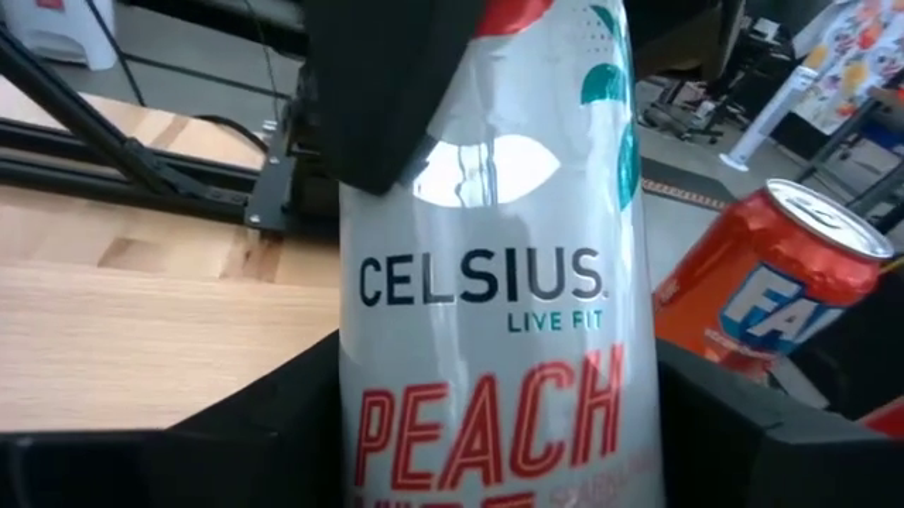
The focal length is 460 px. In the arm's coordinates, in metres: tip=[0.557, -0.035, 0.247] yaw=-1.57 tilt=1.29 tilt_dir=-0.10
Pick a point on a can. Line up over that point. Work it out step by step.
Can: at (500, 392)
Going straight down, the gripper lands at: (491, 333)
Error right in the picture: about -0.011 m
Error up in the picture: about -0.036 m
Picture right, in the arm's axes = (cos(yaw), sin(yaw)) = (cos(-1.57), sin(-1.57)) = (0.001, -1.000)
Picture up, in the arm's axes = (-sin(yaw), cos(yaw)) = (1.000, 0.001)
Move = error right * picture right + error up * picture up = -0.011 * (0.001, -1.000) + (-0.036) * (1.000, 0.001) = (-0.036, 0.011) m
Goal = tip + move = (0.557, -0.035) + (-0.036, 0.011) = (0.521, -0.024) m
Length of the move = sqrt((-0.036)^2 + 0.011^2) = 0.038 m
Already lined up (within 0.02 m)? 0.038 >= 0.02, so no
